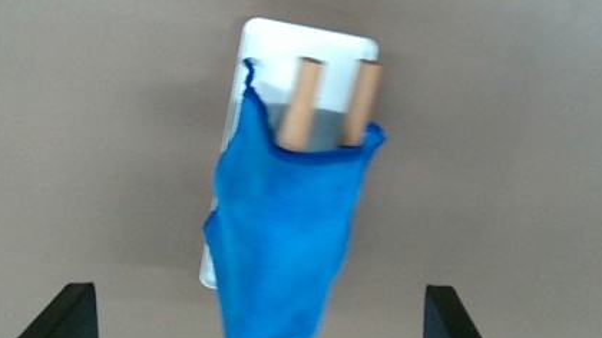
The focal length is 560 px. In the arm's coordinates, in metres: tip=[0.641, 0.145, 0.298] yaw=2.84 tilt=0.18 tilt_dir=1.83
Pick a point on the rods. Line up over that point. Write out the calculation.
Rods: at (298, 103)
Going straight down, the gripper lands at: (248, 130)
Error right in the picture ≈ 0.030 m
Error up in the picture ≈ 0.026 m
Picture right, in the arm's axes = (cos(yaw), sin(yaw)) = (cos(2.84), sin(2.84)) = (-0.955, 0.297)
Picture up, in the arm's axes = (-sin(yaw), cos(yaw)) = (-0.297, -0.955)
Move = error right × picture right + error up × picture up = 0.030 × (-0.955, 0.297) + 0.026 × (-0.297, -0.955) = (-0.036, -0.016) m
New position = tip + move = (0.641, 0.145) + (-0.036, -0.016) = (0.605, 0.129) m
Distance to move = √((-0.036)² + (-0.016)²) = 0.039 m
Lined up before moving (within 0.02 m)? 0.039 ≥ 0.02, so no
